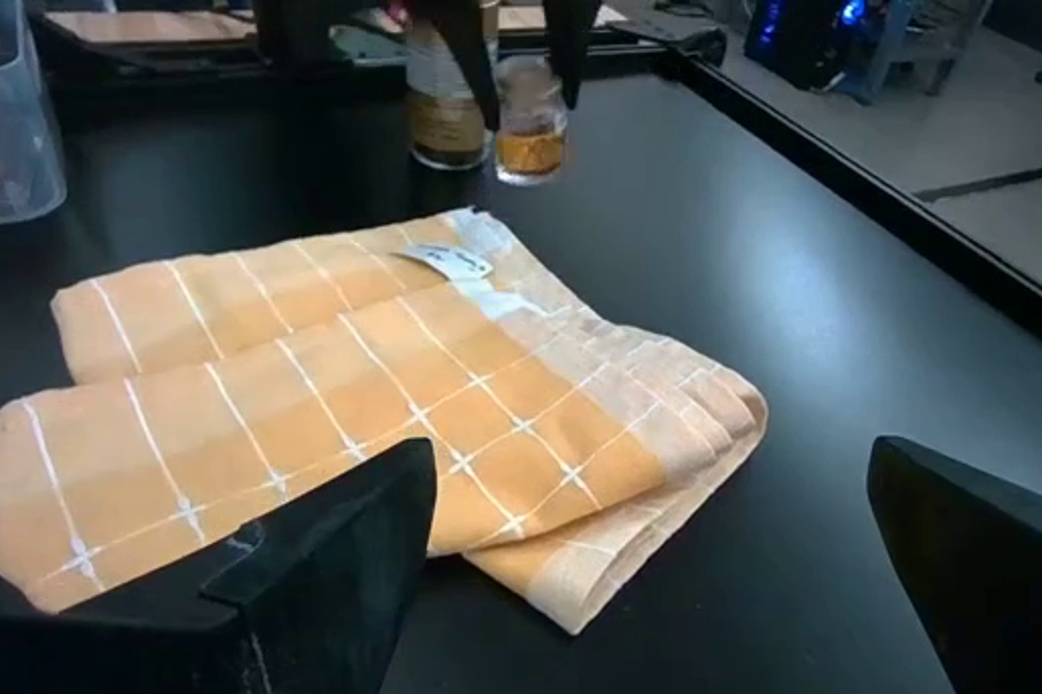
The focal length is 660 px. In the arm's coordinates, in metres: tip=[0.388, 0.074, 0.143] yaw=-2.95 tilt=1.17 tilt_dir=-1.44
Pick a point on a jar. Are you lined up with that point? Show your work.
Jar: at (535, 112)
Spot straight below the gripper: below the picture
Error right in the picture ≈ -0.039 m
Error up in the picture ≈ 0.278 m
Picture right, in the arm's axes = (cos(yaw), sin(yaw)) = (cos(-2.95), sin(-2.95)) = (-0.982, -0.190)
Picture up, in the arm's axes = (-sin(yaw), cos(yaw)) = (0.190, -0.982)
Move = error right × picture right + error up × picture up = -0.039 × (-0.982, -0.190) + 0.278 × (0.190, -0.982) = (0.091, -0.266) m
Target = tip + move = (0.388, 0.074) + (0.091, -0.266) = (0.479, -0.192) m
Length of the move = √(0.091² + (-0.266)²) = 0.281 m
Lined up (within 0.02 m)? 0.281 ≥ 0.02, so no
